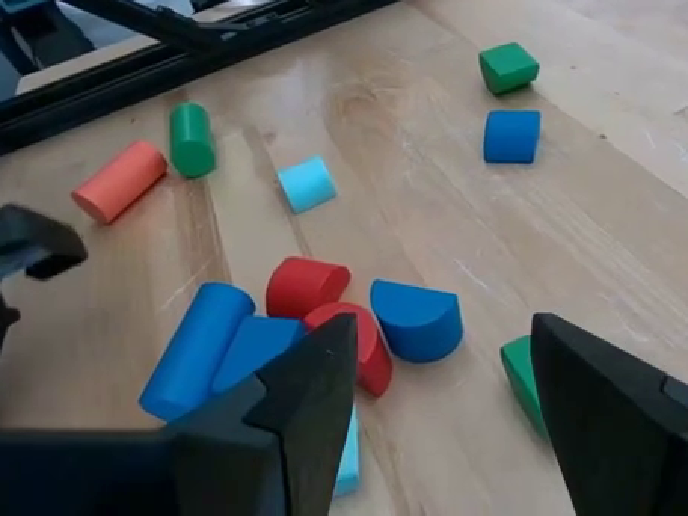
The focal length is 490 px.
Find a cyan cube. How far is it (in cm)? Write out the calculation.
Location: (307, 184)
Endpoints: (284, 194), (331, 174)
Span in the image = sqrt((331 - 284)^2 + (194 - 174)^2) = 51 px
True span: about 3.2 cm
Distance = focal length * true span / span in the image = 490 * 3.2 / 51 = 30.7 cm
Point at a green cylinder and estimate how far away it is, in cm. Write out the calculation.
Location: (190, 139)
Endpoints: (169, 139), (213, 139)
Span in the image = 213 - 169 = 44 px
True span: about 3.0 cm
Distance = focal length * true span / span in the image = 490 * 3.0 / 44 = 33.4 cm
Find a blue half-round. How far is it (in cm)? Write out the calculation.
Location: (418, 319)
Endpoints: (376, 316), (462, 333)
Span in the image = sqrt((462 - 376)^2 + (333 - 316)^2) = 88 px
True span: about 3.9 cm
Distance = focal length * true span / span in the image = 490 * 3.9 / 88 = 21.7 cm
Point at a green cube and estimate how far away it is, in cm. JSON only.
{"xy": [507, 65], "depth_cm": 33.4}
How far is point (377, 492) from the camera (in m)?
0.187
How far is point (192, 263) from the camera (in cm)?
29.7
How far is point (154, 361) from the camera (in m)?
0.251
